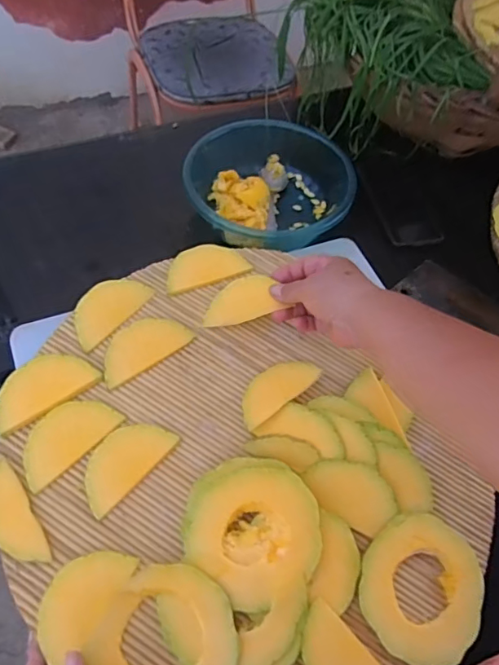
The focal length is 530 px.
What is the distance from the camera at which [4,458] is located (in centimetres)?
44.9

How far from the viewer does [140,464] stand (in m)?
0.466

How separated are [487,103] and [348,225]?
24.1 cm

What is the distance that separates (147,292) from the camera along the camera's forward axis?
1.799 feet

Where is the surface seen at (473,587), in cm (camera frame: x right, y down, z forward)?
(19.7, 22.4, 46.2)

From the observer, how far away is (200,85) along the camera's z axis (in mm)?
1049

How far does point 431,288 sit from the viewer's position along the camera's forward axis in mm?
676

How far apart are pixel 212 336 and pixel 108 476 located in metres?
0.168

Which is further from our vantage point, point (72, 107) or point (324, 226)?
point (72, 107)

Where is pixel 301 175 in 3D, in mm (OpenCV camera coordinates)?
(77, -233, 780)

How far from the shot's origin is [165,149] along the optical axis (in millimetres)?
807

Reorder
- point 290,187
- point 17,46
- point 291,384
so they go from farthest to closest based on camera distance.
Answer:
1. point 17,46
2. point 290,187
3. point 291,384

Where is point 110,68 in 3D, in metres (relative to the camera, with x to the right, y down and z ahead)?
(-0.386, -0.734, 1.459)

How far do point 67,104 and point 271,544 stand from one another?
142.8 centimetres

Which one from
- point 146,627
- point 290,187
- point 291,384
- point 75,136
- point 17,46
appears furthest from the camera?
point 75,136

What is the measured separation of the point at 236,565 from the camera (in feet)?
1.423

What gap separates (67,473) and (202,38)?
104.5cm

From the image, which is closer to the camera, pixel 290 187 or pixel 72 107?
pixel 290 187

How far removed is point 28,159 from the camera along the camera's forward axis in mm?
762

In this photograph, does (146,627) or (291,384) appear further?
(291,384)

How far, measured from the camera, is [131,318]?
21.02 inches

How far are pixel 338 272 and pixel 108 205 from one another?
40.5cm

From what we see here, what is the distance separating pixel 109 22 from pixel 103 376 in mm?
1232
